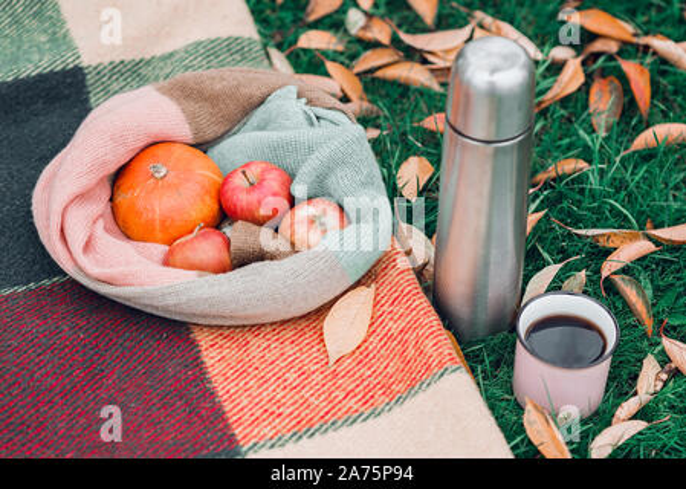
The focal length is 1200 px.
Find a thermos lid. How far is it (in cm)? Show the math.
Position in the image: (491, 90)
Opposite edges: (486, 139), (497, 37)
Size in pixels = √((497 − 486)² + (139 − 37)²) = 103 px
True size ≈ 8.5 cm
Distance from the camera = focal length × true size ÷ size in pixels = 1200 × 8.5 ÷ 103 = 99.0 cm
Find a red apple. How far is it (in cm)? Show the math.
Position in the image: (257, 193)
Opposite edges: (219, 194), (289, 191)
Size in pixels = √((289 − 219)² + (194 − 191)²) = 70 px
True size ≈ 7.0 cm
Distance from the camera = focal length × true size ÷ size in pixels = 1200 × 7.0 ÷ 70 = 120.0 cm
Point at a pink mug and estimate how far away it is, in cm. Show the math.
Position in the image: (556, 376)
Opposite edges: (556, 413), (570, 292)
Size in pixels = √((570 − 556)² + (413 − 292)²) = 122 px
True size ≈ 10.9 cm
Distance from the camera = focal length × true size ÷ size in pixels = 1200 × 10.9 ÷ 122 = 107.2 cm
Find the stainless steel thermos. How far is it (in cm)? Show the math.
Position in the image: (483, 187)
Opposite edges: (474, 336), (495, 37)
Size in pixels = √((495 − 474)² + (336 − 37)²) = 300 px
True size ≈ 26.5 cm
Distance from the camera = focal length × true size ÷ size in pixels = 1200 × 26.5 ÷ 300 = 106.0 cm
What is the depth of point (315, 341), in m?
1.14
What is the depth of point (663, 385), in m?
1.15
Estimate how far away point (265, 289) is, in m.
1.11
